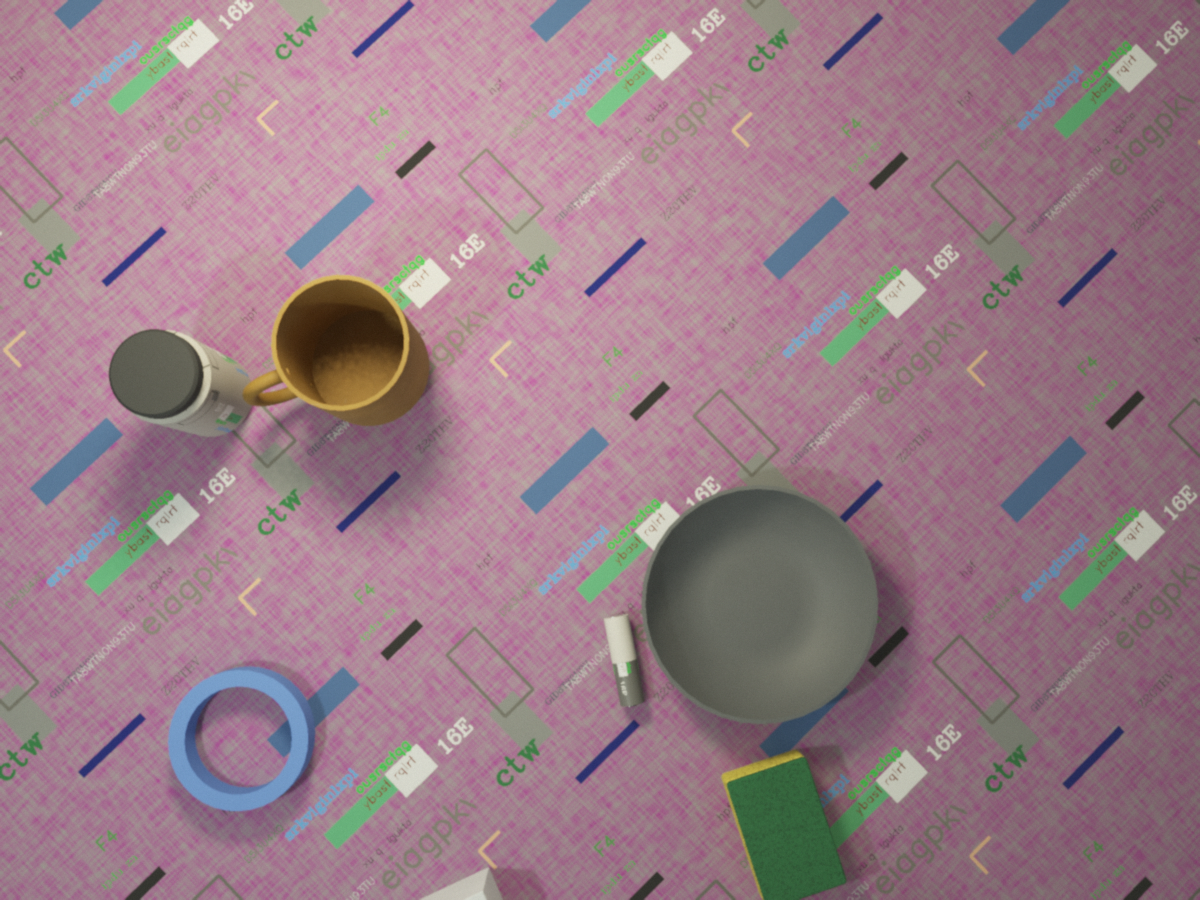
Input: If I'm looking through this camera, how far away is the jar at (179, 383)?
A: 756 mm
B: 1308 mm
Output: A
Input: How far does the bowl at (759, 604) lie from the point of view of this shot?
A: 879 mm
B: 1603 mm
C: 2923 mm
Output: A
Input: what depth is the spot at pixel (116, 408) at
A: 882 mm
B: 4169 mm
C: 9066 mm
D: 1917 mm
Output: A
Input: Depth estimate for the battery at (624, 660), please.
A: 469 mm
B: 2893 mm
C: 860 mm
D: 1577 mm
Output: C
